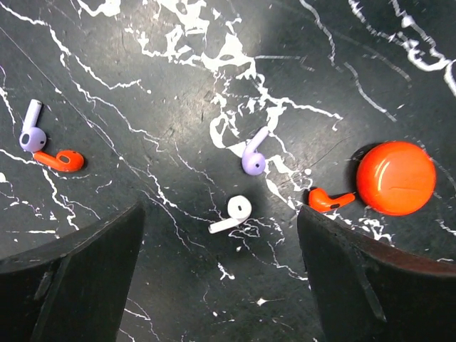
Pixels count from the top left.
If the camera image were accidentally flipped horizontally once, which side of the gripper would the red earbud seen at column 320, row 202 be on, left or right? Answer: left
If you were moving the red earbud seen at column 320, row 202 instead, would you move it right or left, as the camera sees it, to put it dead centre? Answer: left
